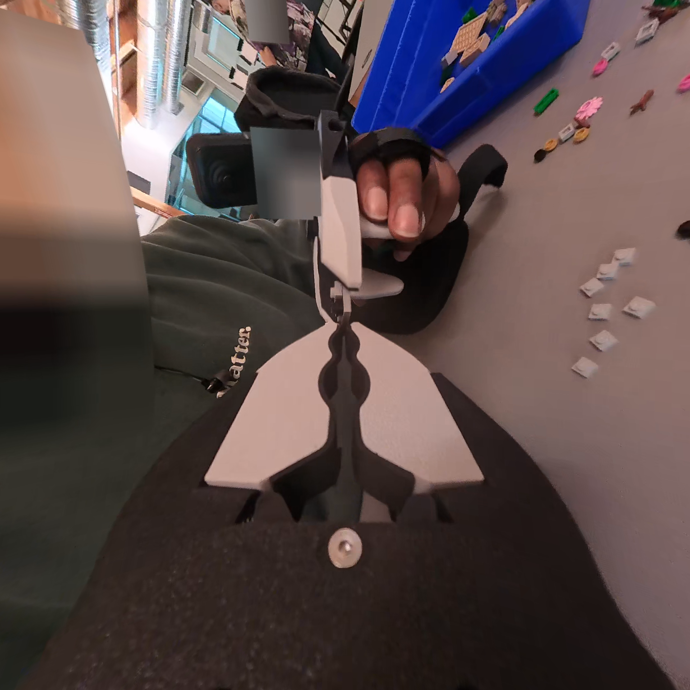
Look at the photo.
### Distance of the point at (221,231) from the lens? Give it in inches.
~14.8 in.

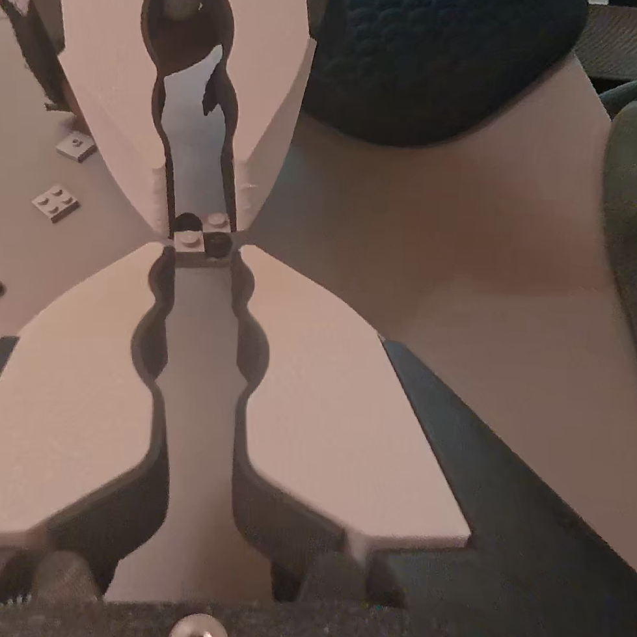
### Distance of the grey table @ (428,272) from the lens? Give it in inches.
~9.0 in.

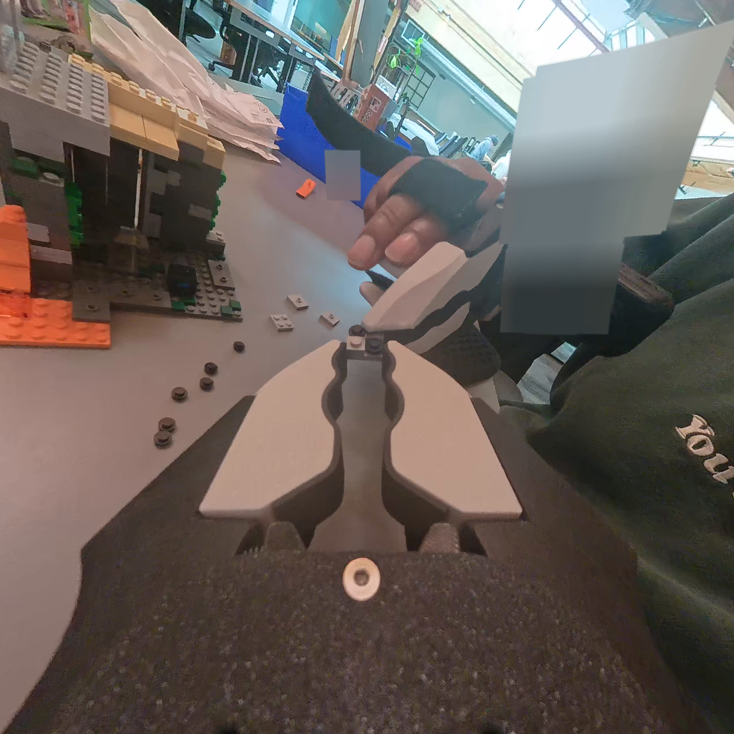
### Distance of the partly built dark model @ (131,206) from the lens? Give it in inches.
~8.7 in.

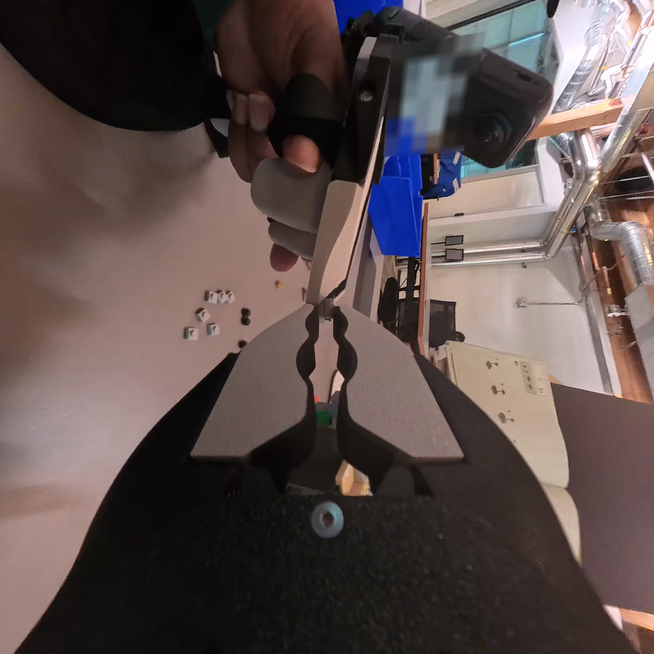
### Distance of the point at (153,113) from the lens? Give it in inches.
~6.1 in.

